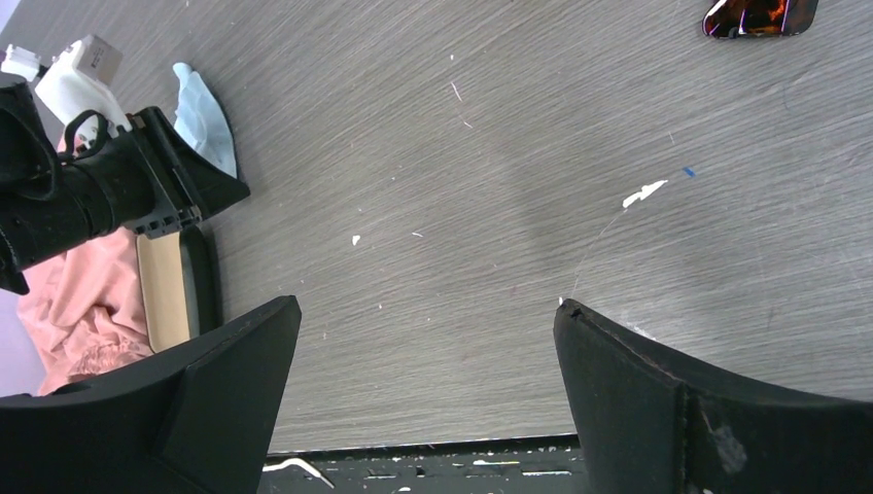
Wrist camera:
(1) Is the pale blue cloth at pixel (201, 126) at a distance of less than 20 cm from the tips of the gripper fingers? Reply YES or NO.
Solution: NO.
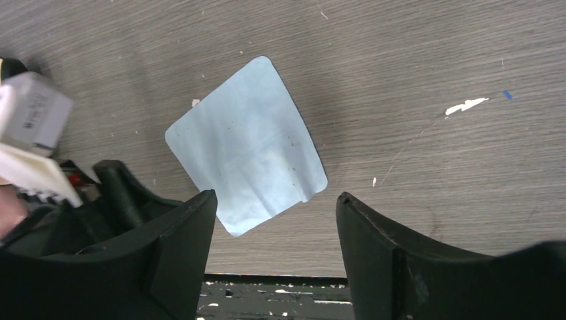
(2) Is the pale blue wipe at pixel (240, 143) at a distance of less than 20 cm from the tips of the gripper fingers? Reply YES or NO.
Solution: YES.
